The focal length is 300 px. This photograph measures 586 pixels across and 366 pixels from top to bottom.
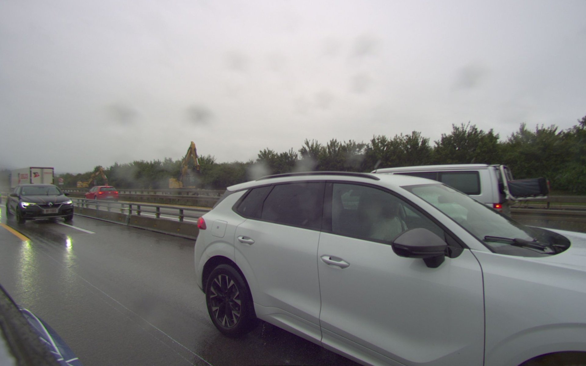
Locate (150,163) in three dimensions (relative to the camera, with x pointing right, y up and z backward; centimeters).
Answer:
(-3570, 478, -7904)

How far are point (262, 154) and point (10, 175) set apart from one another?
41375 mm

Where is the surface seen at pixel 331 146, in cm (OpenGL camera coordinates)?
(650, 512, -4581)

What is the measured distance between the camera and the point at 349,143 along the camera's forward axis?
4540 centimetres

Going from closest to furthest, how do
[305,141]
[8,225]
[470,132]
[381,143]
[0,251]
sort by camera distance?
1. [0,251]
2. [8,225]
3. [470,132]
4. [381,143]
5. [305,141]

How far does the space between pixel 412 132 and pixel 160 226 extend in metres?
35.0

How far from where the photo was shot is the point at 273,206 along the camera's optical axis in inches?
165

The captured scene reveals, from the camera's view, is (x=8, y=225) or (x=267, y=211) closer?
(x=267, y=211)

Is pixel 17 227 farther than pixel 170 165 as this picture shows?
No

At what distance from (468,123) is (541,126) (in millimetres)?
6495

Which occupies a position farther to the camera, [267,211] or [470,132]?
[470,132]

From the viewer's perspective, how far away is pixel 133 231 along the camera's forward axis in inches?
429

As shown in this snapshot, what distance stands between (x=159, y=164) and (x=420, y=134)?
63.3 m

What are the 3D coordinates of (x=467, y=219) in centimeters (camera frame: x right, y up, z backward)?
(175, -35, -298)

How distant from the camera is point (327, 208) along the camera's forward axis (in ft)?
12.0

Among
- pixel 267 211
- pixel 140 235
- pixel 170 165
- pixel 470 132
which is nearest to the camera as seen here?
pixel 267 211

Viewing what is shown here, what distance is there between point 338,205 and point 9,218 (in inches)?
643

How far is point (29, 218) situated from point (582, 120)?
136 ft

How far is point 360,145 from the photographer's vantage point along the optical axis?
141 ft

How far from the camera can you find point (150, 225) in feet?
33.2

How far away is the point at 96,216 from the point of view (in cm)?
1382

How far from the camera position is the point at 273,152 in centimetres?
5476

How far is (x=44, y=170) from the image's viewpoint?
41.0m
